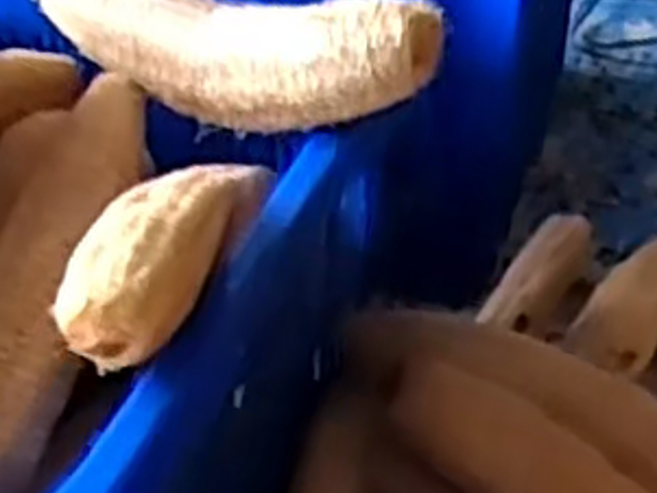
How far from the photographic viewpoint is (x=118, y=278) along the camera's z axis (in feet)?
2.076

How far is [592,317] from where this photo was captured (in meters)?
1.062

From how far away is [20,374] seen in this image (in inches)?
26.89

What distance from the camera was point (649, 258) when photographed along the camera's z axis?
1132 mm

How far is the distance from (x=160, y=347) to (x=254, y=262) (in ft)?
0.324

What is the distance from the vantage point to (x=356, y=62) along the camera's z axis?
76.3cm

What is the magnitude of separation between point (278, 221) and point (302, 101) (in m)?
0.076

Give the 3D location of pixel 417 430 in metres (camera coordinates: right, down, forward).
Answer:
(0.059, 0.121, 0.904)

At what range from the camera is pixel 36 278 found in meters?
0.757

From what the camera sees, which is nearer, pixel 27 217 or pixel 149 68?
pixel 27 217

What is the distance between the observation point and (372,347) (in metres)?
0.901

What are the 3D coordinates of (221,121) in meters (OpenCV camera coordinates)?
(-0.066, -0.077, 0.851)

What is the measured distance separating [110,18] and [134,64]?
3.8cm

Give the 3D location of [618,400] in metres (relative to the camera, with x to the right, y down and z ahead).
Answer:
(0.197, 0.105, 0.933)

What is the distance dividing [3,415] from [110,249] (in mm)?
96

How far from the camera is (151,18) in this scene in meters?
0.877

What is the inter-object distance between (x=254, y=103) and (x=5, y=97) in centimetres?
18.8

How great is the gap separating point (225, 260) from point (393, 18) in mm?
162

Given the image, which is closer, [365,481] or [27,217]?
[27,217]

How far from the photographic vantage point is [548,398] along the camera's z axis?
0.917 metres
